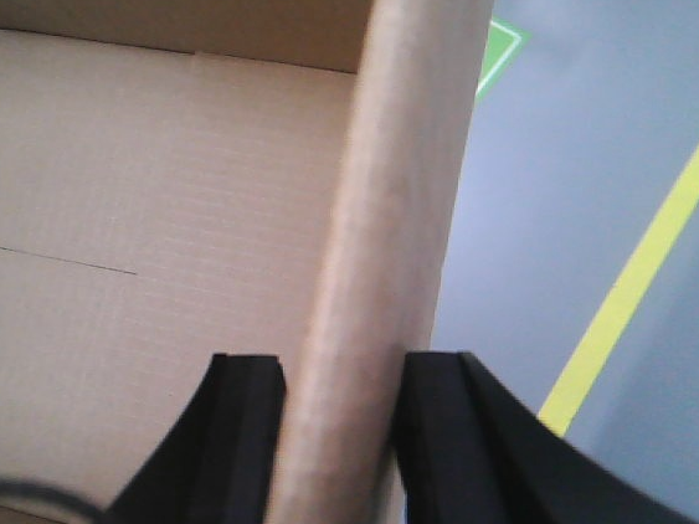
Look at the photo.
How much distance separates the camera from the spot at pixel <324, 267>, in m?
Roughly 0.094 m from the viewpoint.

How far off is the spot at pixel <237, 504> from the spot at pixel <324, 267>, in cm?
approx 3.5 cm

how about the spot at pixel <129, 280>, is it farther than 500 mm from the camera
No

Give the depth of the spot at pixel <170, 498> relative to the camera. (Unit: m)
About 0.079 m.

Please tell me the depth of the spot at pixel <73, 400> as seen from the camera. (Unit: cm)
The camera is 31.1 cm from the spot at pixel <73, 400>.

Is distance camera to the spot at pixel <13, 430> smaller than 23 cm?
No

